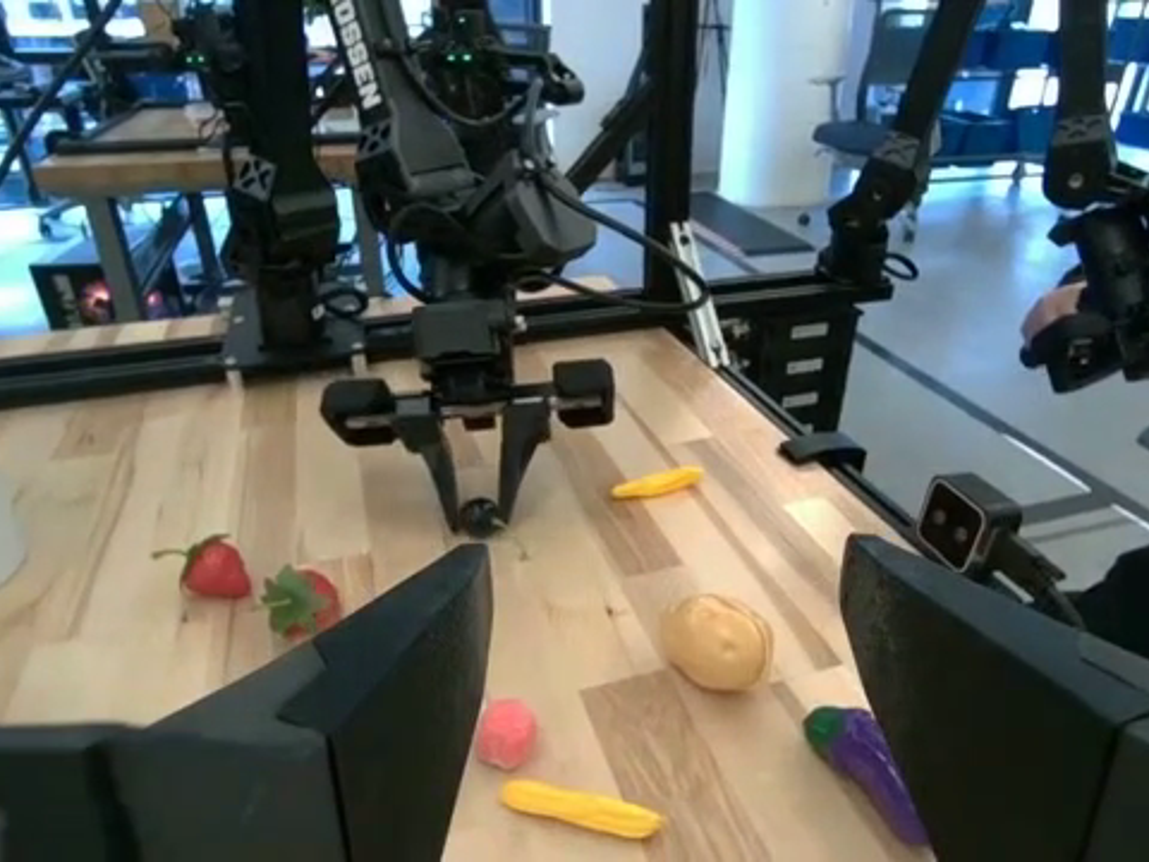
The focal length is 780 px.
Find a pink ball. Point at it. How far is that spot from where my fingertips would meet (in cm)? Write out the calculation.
Where the fingertips would meet: at (664, 574), depth: about 11.0 cm
Pink ball: at (506, 726), depth: about 33.7 cm
Ahead = object depth - fingertip depth = 33.7 - 11.0 = 22.7 cm
Right of the fingertips: about -4.7 cm
Down from the fingertips: about 10.6 cm
Straight-line distance = sqrt(ahead^2 + right^2 + down^2) = sqrt(22.7^2 + (-4.7)^2 + 10.6^2) = 25.5 cm
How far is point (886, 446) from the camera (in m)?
2.368
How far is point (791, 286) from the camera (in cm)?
86.0
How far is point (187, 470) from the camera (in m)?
0.557
